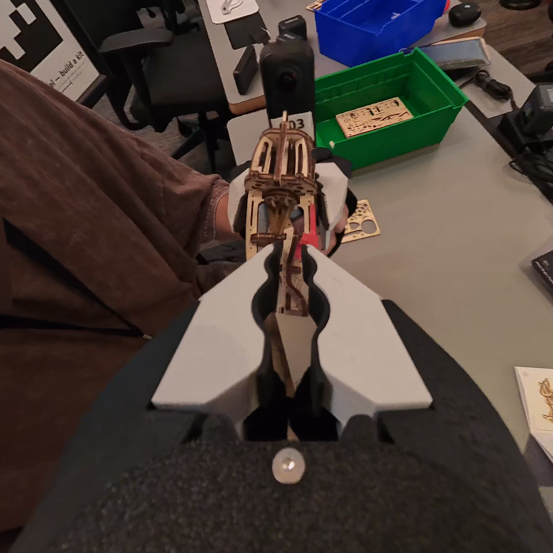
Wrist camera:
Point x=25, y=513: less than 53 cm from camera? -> yes
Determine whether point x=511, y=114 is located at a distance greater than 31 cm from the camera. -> yes
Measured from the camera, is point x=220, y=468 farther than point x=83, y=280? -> no
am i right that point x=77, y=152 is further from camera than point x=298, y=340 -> no
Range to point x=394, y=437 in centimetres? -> about 5.6 cm
